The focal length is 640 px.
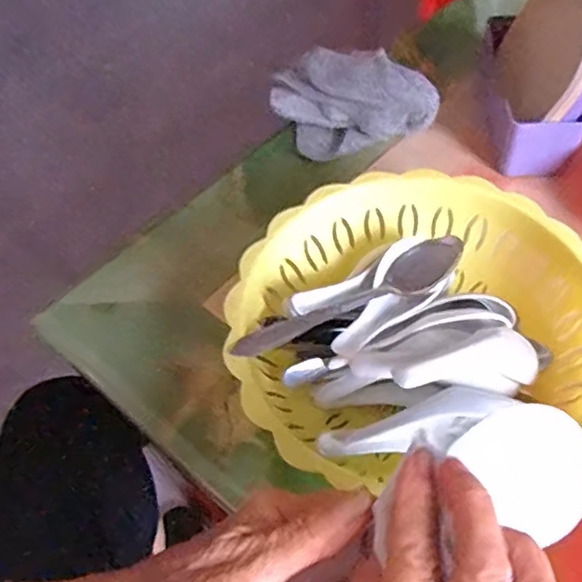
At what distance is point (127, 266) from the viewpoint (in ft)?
1.766

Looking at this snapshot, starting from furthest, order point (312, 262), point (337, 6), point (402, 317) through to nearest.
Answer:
point (337, 6) > point (312, 262) > point (402, 317)

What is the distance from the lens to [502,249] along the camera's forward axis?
0.470 m

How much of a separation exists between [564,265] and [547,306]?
0.032 m

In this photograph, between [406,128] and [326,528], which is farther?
[406,128]

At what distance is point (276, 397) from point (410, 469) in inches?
6.45

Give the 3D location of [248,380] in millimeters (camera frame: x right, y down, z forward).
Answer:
(-25, 55, 391)

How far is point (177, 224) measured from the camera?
1.838 feet

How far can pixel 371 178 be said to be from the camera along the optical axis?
1.583 feet

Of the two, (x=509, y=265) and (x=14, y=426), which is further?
(x=14, y=426)

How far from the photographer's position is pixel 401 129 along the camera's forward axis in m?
0.576

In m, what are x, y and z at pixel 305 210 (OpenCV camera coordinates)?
(0.012, -0.057, 0.467)

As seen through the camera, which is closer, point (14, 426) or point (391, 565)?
point (391, 565)

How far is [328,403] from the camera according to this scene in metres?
0.412

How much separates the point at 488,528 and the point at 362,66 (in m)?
0.443

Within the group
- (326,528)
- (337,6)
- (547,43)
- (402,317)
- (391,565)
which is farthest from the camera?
(337,6)

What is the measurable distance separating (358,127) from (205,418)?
0.956 ft

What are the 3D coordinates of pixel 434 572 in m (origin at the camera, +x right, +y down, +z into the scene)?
(0.055, 0.109, 0.235)

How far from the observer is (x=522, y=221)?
18.03 inches

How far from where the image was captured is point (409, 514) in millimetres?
245

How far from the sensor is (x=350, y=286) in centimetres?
44.4
